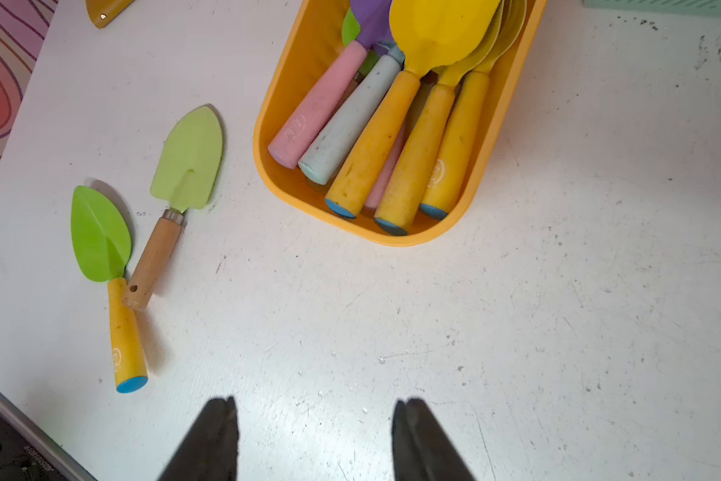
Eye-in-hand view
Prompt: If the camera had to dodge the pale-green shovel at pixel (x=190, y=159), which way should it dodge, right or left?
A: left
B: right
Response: B

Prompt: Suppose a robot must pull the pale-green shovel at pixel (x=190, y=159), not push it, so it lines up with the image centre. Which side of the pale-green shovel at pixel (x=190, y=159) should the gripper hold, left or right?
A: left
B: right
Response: B

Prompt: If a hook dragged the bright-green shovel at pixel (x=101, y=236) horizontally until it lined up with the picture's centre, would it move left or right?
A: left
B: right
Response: B

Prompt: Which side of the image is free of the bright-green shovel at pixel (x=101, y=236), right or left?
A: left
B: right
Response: B

